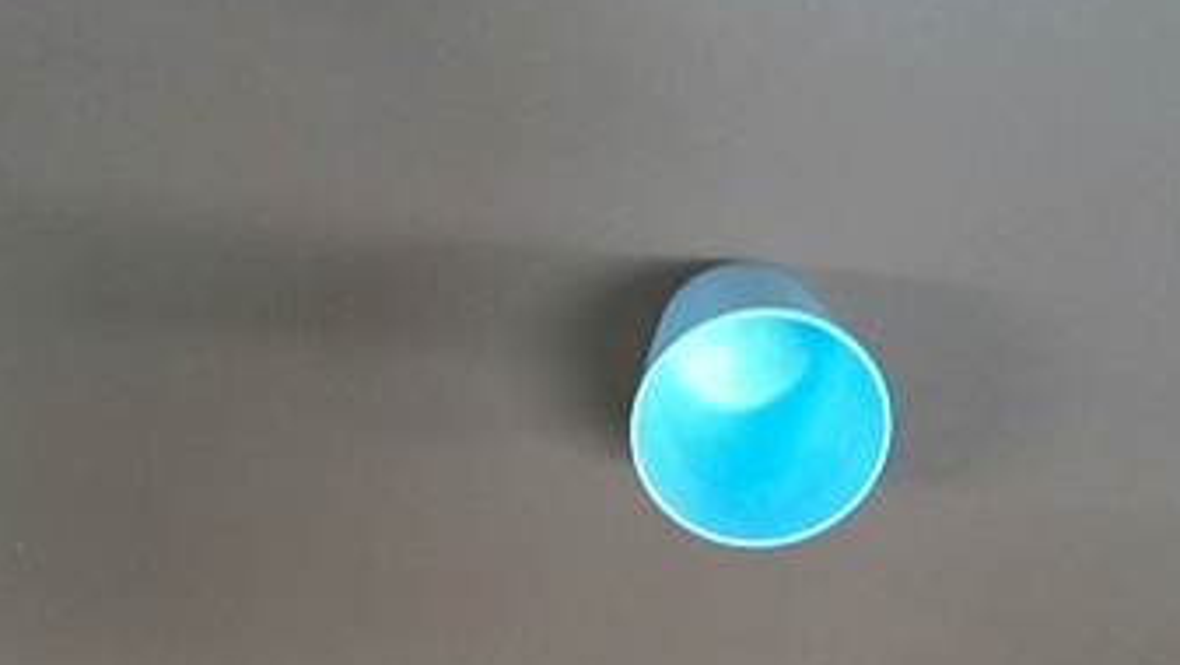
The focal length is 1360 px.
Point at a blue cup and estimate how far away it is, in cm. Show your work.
Position in the image: (765, 404)
Edges: (660, 505), (838, 327)
Size in the image = √((838 − 660)² + (505 − 327)²) = 252 px
Real size ≈ 8.7 cm
Distance = focal length × real size ÷ size in the image = 1360 × 8.7 ÷ 252 = 47.0 cm
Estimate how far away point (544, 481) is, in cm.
50.2
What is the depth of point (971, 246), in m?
0.460
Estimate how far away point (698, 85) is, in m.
0.444
